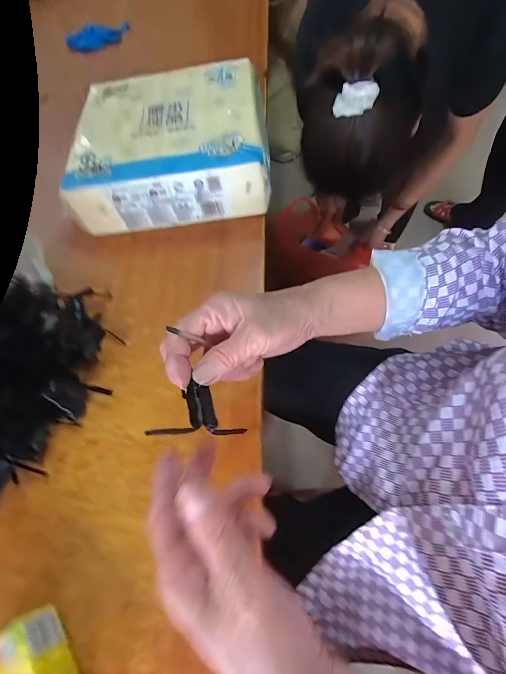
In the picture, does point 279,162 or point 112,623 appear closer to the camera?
point 112,623

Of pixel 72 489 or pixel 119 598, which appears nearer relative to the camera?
pixel 119 598

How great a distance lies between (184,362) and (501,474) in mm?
222

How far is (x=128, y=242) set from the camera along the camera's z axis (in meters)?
0.495

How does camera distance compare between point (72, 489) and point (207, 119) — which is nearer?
point (72, 489)

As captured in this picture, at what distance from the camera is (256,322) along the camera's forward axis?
0.243 metres

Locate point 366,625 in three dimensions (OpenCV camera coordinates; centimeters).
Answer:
(11.7, 29.7, 33.1)

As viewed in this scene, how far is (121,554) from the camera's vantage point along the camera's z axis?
1.019ft

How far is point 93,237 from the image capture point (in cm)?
50.4

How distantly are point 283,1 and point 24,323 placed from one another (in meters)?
1.345

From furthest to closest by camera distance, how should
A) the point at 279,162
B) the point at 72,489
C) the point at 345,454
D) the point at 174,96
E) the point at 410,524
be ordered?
the point at 279,162 > the point at 174,96 > the point at 345,454 > the point at 72,489 > the point at 410,524

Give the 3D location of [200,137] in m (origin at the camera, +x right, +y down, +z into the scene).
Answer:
(-0.076, -0.285, 0.458)

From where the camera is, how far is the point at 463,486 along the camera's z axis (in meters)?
0.253

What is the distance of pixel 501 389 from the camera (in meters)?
0.208

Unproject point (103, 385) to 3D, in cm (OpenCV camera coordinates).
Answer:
(-18.3, 5.9, 39.4)

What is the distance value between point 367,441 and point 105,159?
1.701 feet

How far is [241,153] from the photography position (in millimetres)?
425

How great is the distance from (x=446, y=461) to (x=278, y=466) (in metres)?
0.672

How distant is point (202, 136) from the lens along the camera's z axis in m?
0.459

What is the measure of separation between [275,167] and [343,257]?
81.8 centimetres

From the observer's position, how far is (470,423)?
266 millimetres

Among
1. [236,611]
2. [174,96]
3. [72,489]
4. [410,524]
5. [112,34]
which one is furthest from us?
[112,34]

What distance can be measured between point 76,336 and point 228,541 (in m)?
0.334
